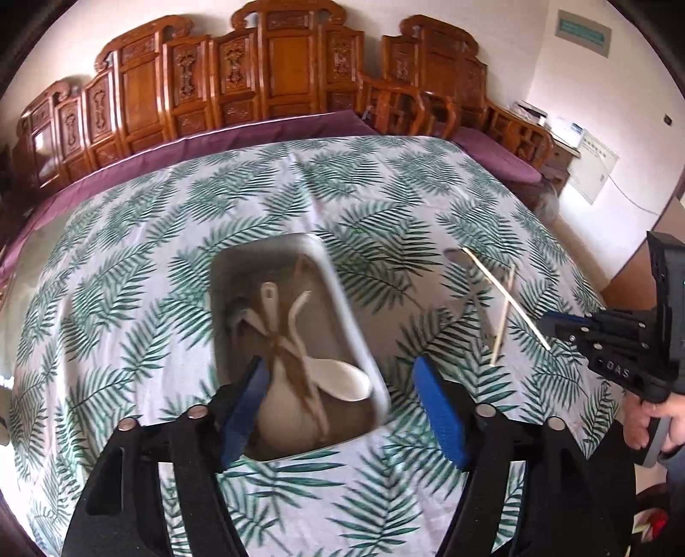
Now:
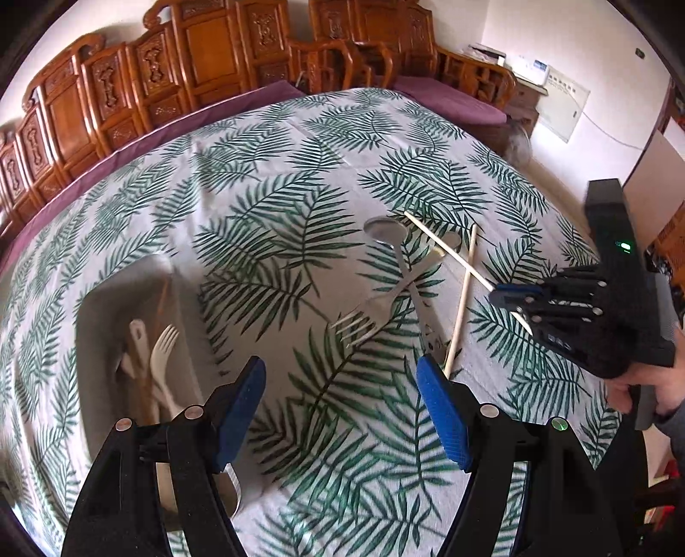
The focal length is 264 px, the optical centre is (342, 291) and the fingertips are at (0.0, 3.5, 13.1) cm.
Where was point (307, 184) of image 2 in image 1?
[400, 213]
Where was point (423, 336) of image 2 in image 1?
[481, 329]
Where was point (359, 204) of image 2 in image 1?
[438, 236]
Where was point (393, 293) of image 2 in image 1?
[463, 300]
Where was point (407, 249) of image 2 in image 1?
[470, 273]
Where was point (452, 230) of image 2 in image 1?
[499, 266]
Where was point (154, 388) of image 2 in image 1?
[284, 341]
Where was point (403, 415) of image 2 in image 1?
[468, 377]
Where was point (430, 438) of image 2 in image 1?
[487, 395]
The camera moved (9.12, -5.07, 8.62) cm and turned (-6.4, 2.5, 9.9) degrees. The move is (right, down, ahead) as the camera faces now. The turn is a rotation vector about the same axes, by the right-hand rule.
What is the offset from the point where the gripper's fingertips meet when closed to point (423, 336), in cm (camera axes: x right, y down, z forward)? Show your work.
Match in image 1: (481, 329)
Lens distortion: large, but it has little effect on this depth
Corrected for the turn = (481, 329) rotated by (6.4, -2.5, -9.9) degrees = (468, 276)
Parallax in y = 276 − 336 = -60 px
Pixels from centre = 276 − 291 = -15 px
Depth = (focal length × move down − pixels from centre × move ahead) / parallax = (264 × (-5.07) − (-15) × 8.62) / (-60) = (-1338.48 − (-129.3)) / (-60) = -1209.18 / (-60) = 20.2 cm
Right of the camera ≈ 6.5 cm
Down from the camera ≈ 3.5 cm
Offset = (right, down, depth) − fingertips = (6.5, 3.5, 20.2) − (0.0, 3.5, 13.1) = (6.5, 0.0, 7.1) cm
Between the fingers? no
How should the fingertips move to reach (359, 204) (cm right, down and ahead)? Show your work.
Match in image 1: (438, 236)
Lens distortion: too large to triangulate
Estimated depth ≈ 28.4 cm
Right of the camera ≈ 2.0 cm
Down from the camera ≈ -9.8 cm
Offset = (right, down, depth) − fingertips = (2.0, -9.8, 28.4) − (0.0, 3.5, 13.1) = (2.0, -13.3, 15.3) cm
Between the fingers? no
